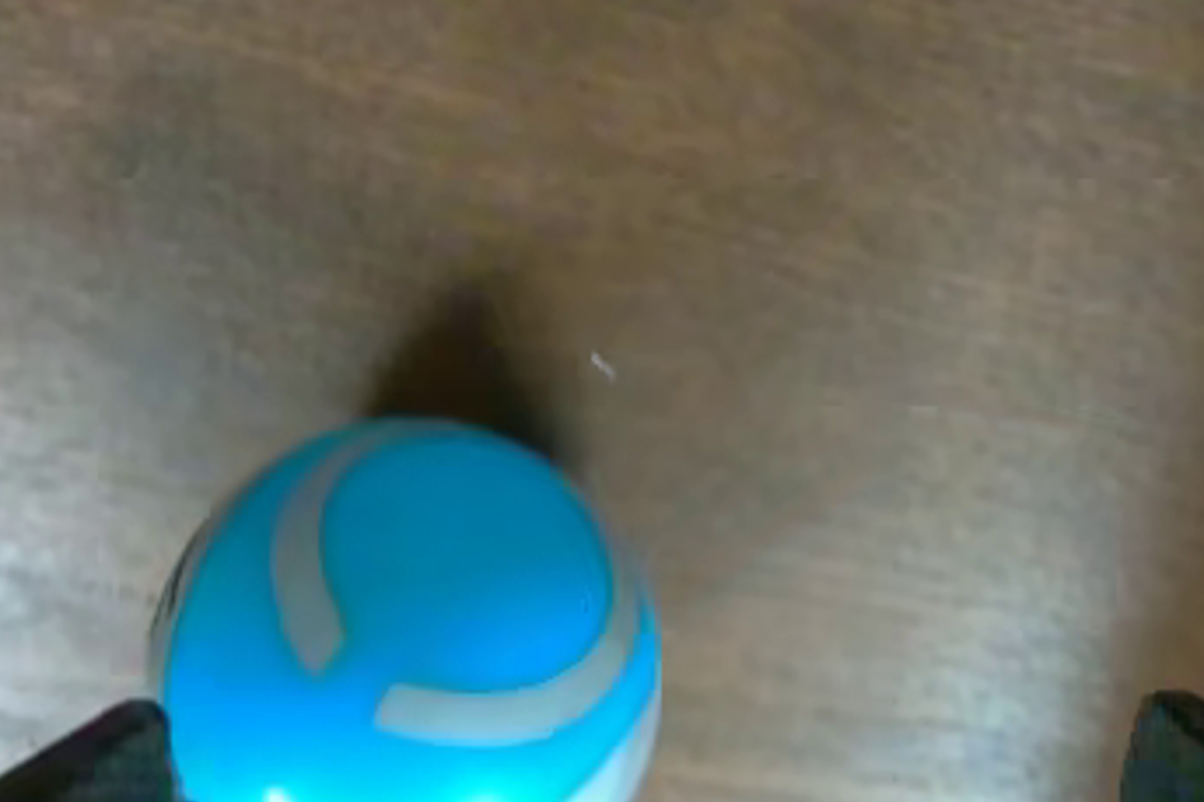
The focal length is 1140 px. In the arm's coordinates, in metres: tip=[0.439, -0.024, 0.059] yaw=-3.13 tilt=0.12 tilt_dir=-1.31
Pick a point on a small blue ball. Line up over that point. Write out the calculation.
Small blue ball: pixel (400, 646)
Spot straight below the gripper: (675, 435)
Gap right in the image ≈ -0.026 m
Gap up in the image ≈ -0.002 m
Image right, in the arm's axes = (cos(yaw), sin(yaw)) = (cos(-3.13), sin(-3.13)) = (-1.000, -0.012)
Image up, in the arm's axes = (-sin(yaw), cos(yaw)) = (0.012, -1.000)
Move = gap right · image right + gap up · image up = -0.026 · (-1.000, -0.012) + (-0.002) · (0.012, -1.000) = (0.026, 0.002) m
Target = tip + move = (0.439, -0.024) + (0.026, 0.002) = (0.465, -0.022) m
Distance to move = √(0.026² + 0.002²) = 0.026 m
Already lined up (within 0.02 m)? 0.026 ≥ 0.02, so no
